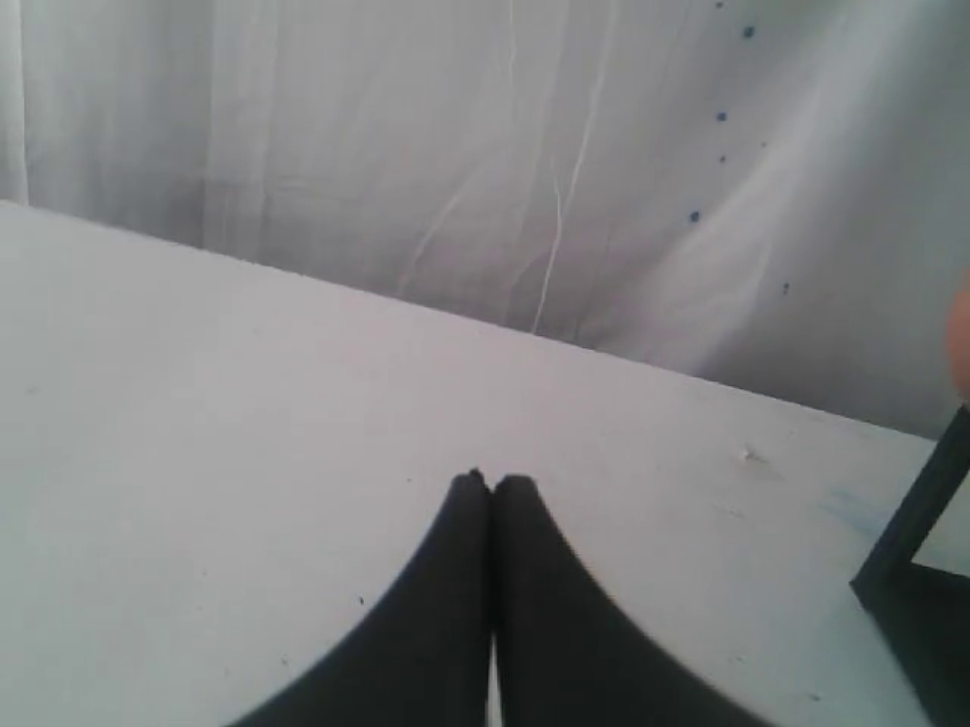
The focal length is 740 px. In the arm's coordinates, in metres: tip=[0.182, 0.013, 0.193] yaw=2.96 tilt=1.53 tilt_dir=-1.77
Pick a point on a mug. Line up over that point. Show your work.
Mug: at (958, 341)
Where the gripper would land: below the picture
Error right in the picture ≈ 0.228 m
Error up in the picture ≈ 0.223 m
Picture right, in the arm's axes = (cos(yaw), sin(yaw)) = (cos(2.96), sin(2.96)) = (-0.984, 0.181)
Picture up, in the arm's axes = (-sin(yaw), cos(yaw)) = (-0.181, -0.984)
Move = error right × picture right + error up × picture up = 0.228 × (-0.984, 0.181) + 0.223 × (-0.181, -0.984) = (-0.265, -0.178) m
New position = tip + move = (0.182, 0.013) + (-0.265, -0.178) = (-0.083, -0.165) m
Distance to move = √((-0.265)² + (-0.178)²) = 0.319 m
Lined up before moving (within 0.02 m)? 0.319 ≥ 0.02, so no
